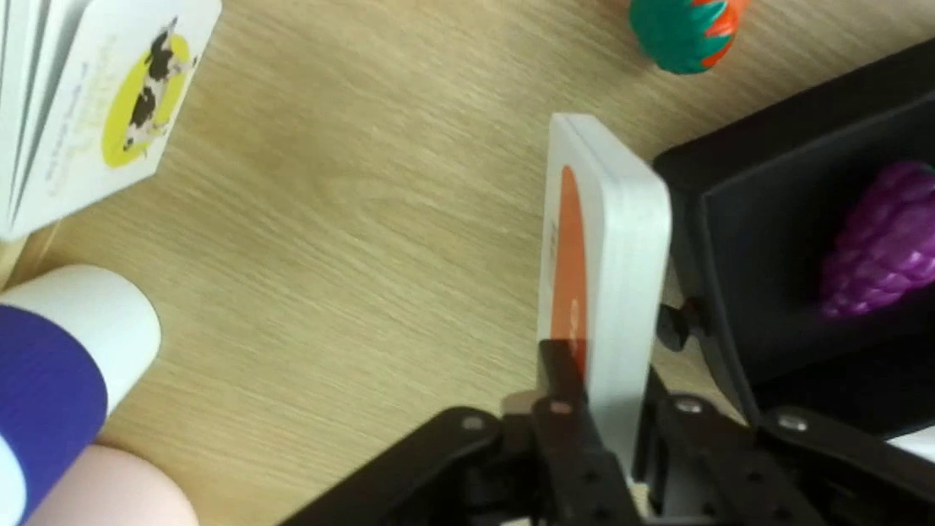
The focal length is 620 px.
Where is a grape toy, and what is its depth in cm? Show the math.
Pixel: (904, 241)
Opposite edges: (875, 181), (927, 284)
Size in pixels = √((927 − 875)² + (284 − 181)²) = 115 px
Physical size ≈ 4.9 cm
Distance from the camera = focal length × physical size / size in pixels = 620 × 4.9 / 115 = 26.4 cm
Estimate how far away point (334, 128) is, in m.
0.287
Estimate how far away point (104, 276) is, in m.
0.313
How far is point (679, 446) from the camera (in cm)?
11.5
